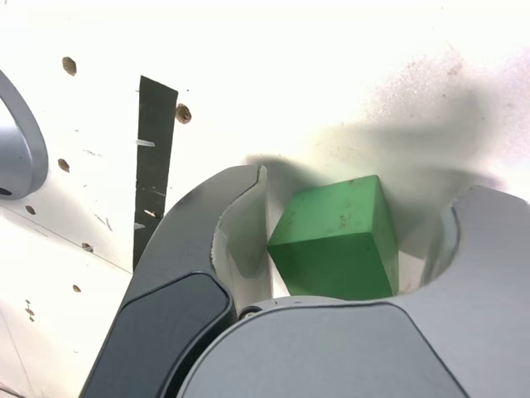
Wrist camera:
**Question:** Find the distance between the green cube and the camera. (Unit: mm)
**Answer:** The green cube lies at roughly 111 millimetres from the camera.

